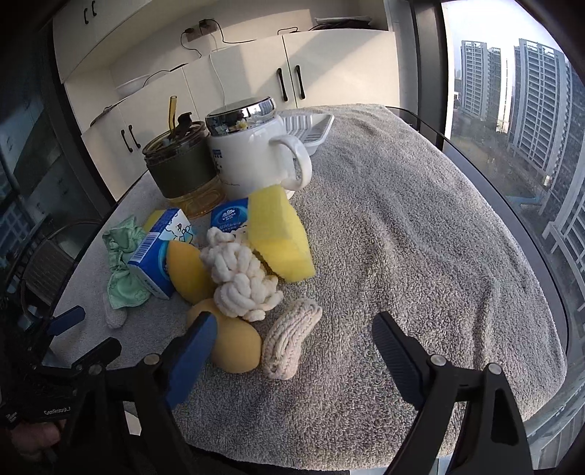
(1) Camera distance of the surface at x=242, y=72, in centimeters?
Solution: The surface at x=242, y=72 sits about 57.7 cm away.
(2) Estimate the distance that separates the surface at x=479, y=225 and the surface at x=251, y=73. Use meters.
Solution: Roughly 0.797 m in a straight line.
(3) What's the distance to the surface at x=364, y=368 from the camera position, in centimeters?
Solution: It's 12.7 cm away.
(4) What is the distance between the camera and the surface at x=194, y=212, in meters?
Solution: Somewhere near 0.267 m.
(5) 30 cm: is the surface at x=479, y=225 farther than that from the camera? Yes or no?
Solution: No.
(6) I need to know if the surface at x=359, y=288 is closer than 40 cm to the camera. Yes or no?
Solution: Yes.
